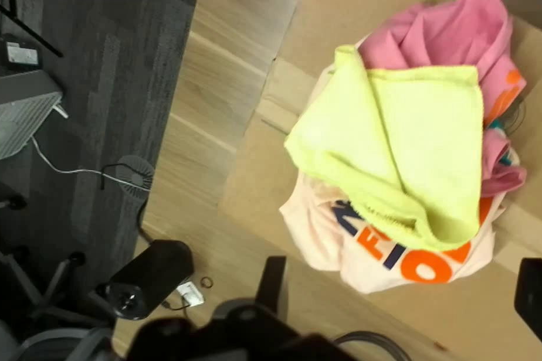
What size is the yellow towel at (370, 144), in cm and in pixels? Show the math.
True size ≈ 18.0 cm
Edges: (291, 131), (480, 163)
Size in pixels = sqrt((480 - 291)^2 + (163 - 131)^2) = 192 px
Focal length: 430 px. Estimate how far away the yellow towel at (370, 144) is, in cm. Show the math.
Depth = focal length * true size / size in pixels = 430 * 18.0 / 192 = 40.3 cm
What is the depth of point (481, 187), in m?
0.392
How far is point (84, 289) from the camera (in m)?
2.394
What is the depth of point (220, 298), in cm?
103.2
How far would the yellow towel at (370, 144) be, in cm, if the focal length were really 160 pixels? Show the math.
Depth = focal length * true size / size in pixels = 160 * 18.0 / 192 = 15.0 cm
